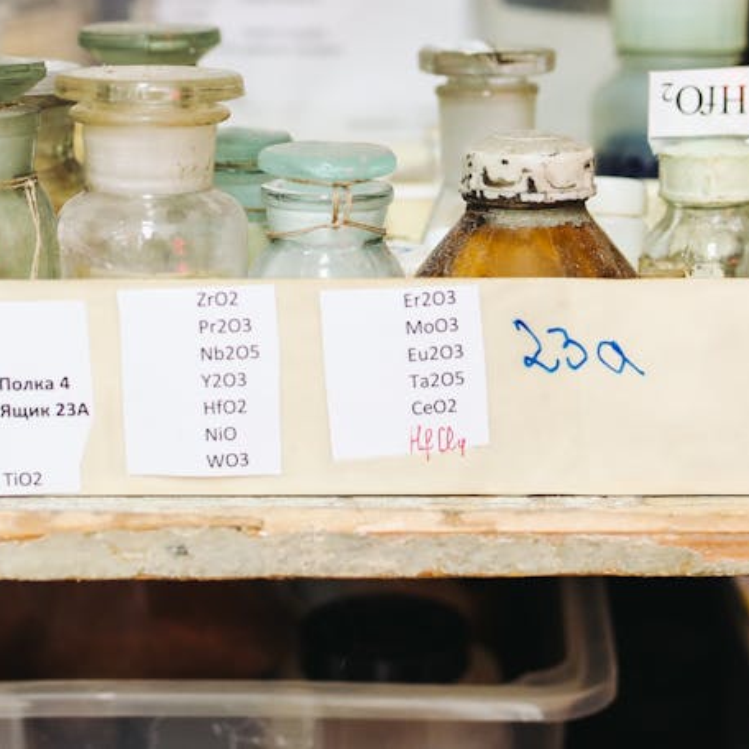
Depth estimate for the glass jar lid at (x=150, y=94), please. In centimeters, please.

The glass jar lid at (x=150, y=94) sits about 68.8 cm away.

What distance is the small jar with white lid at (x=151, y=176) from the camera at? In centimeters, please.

Close to 70.1 cm.

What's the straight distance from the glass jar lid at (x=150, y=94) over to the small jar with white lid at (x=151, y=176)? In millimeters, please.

Looks like 28 mm.

